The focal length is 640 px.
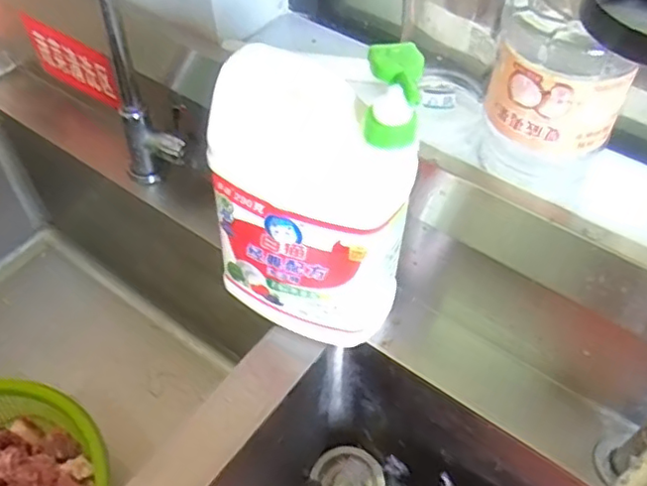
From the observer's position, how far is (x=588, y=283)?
58.9cm

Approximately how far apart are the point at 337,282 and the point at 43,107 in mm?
533

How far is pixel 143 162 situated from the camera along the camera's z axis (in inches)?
26.18

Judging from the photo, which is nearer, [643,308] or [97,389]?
[643,308]

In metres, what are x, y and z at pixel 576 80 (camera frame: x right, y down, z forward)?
(0.165, -0.106, 0.416)

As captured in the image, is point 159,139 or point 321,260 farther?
point 159,139

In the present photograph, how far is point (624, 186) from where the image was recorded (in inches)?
20.24

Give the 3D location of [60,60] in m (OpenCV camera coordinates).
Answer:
(-0.303, -0.211, 0.734)

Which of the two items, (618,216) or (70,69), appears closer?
(618,216)

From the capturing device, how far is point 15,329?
863 mm

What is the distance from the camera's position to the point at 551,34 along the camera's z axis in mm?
406

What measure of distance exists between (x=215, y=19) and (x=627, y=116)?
372 mm

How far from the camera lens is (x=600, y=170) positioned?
0.517m

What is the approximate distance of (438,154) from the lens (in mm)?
492

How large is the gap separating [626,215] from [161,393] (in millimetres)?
580

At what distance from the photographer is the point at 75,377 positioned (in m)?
0.831

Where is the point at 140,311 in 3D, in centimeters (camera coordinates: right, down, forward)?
(-25.3, 9.5, 87.8)

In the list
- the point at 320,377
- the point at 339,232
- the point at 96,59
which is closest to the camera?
the point at 339,232

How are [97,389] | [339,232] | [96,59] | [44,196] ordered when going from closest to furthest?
[339,232] < [96,59] < [97,389] < [44,196]

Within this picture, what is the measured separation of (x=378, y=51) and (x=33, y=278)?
2.326ft

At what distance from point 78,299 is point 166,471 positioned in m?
0.471

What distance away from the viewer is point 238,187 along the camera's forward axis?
1.458ft

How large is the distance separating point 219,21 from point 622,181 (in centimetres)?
38.6
